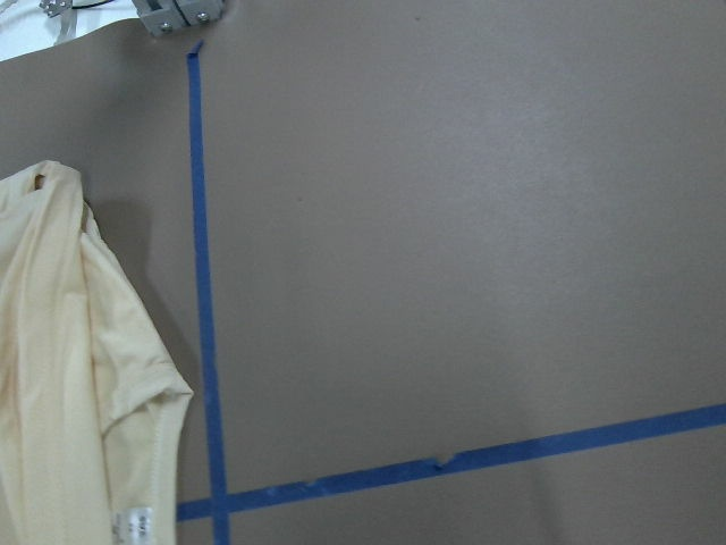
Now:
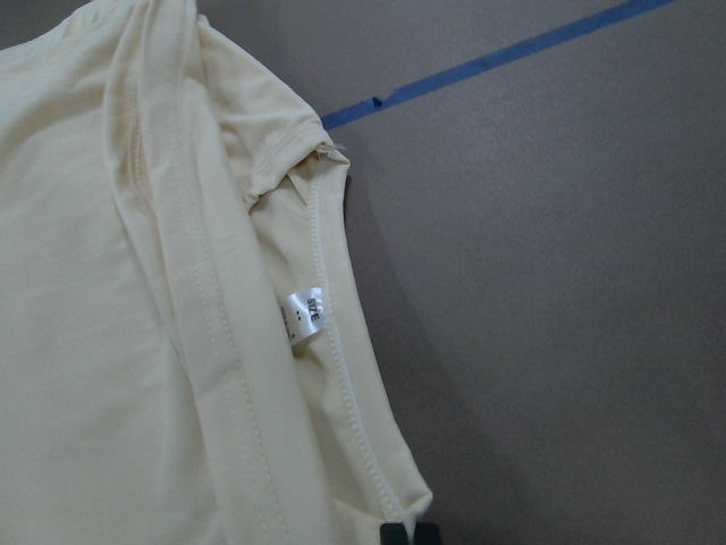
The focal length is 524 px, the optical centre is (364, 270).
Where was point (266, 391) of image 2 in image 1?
out of view
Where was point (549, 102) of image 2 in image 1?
[595, 517]
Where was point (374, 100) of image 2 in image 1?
[433, 463]
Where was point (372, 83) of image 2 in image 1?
[432, 440]
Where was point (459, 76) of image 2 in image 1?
[515, 458]
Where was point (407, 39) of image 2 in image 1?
[468, 392]
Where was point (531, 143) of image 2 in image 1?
out of view
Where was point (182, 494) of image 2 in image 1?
out of view
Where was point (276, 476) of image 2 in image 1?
out of view
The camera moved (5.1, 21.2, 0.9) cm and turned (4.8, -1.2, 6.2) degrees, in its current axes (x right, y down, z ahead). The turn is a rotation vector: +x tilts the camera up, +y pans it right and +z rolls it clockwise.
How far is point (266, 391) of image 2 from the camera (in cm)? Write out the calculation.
Same point in image 1: out of view, so can't triangulate
Depth ≈ 19.3 cm
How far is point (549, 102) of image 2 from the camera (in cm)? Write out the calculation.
Same point in image 1: (595, 517)
Lens distortion: small
Without the rotation = (595, 517) rotated by (-4.8, 1.2, -6.2) degrees = (648, 547)
Disparity in y = 547 − 102 = 445 px
Pixels from centre = 547 − 270 = 277 px
Depth = (focal length × move down − pixels from centre × move ahead) / disparity = (524 × 21.2 − 277 × 0.9) / 445 = (11108.8 − 249.3) / 445 = 10859.5 / 445 = 24.4 cm
